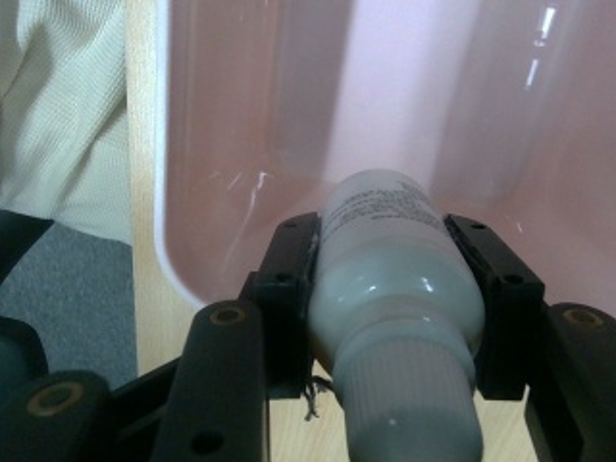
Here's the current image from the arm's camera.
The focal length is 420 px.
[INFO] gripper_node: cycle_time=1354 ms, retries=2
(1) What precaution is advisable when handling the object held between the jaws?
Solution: Grip it gently but securely
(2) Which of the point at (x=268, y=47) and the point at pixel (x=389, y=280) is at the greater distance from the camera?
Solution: The point at (x=268, y=47).
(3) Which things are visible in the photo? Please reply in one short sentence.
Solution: A white bottle, black gripper jaws, a pink plastic bin, a light wooden surface, cream-coloured fabric and a grey floor are visible.
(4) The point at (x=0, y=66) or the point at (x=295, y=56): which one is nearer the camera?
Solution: The point at (x=295, y=56).
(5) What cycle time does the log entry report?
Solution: 1354 ms
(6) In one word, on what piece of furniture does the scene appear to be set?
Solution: Table
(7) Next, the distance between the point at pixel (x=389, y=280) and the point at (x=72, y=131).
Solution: 26.5 cm.
